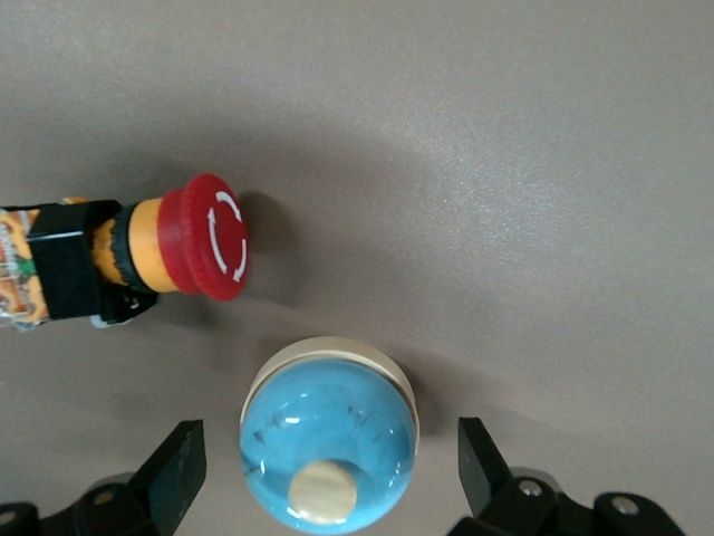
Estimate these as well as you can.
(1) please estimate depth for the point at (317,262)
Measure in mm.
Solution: 154
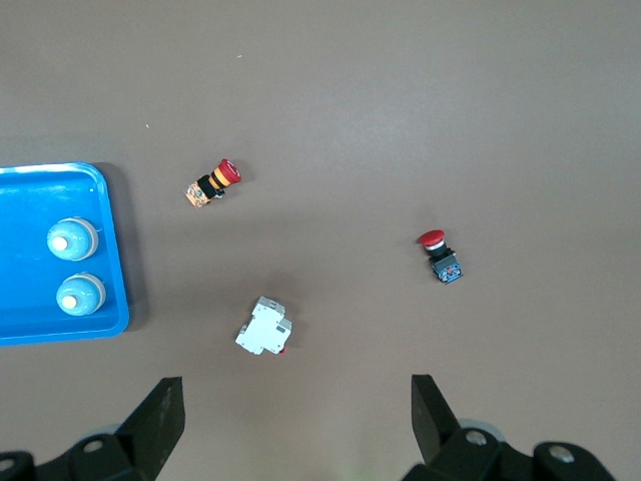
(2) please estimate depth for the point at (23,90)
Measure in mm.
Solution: 549
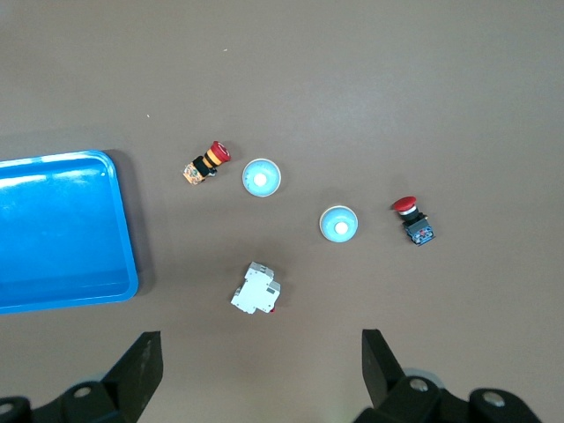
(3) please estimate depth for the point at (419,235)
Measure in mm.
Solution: 563
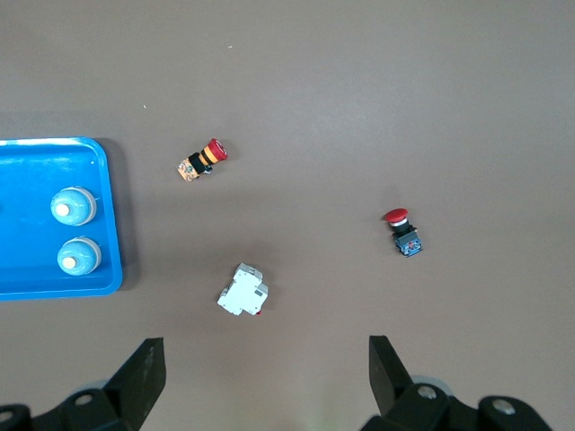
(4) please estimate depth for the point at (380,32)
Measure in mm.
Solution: 545
